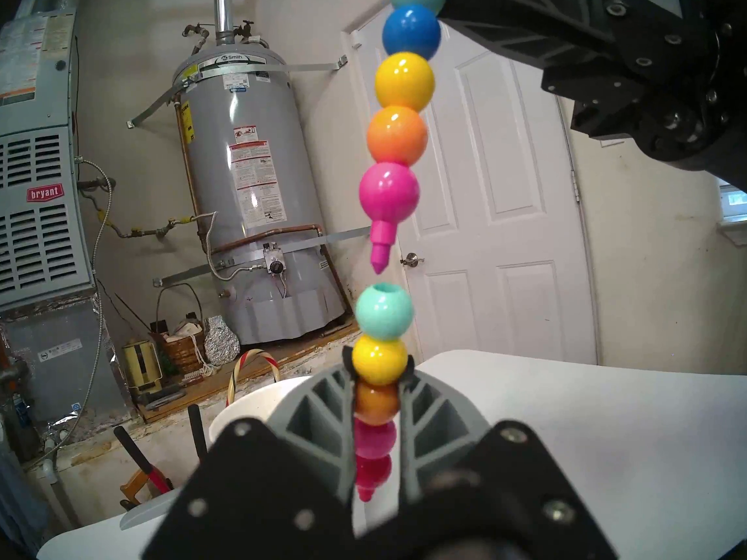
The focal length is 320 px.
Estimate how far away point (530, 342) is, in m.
1.226
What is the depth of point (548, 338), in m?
1.170
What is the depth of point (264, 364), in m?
1.228
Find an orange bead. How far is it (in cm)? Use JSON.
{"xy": [397, 134], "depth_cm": 8.7}
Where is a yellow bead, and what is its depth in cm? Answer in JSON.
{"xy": [403, 76], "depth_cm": 8.7}
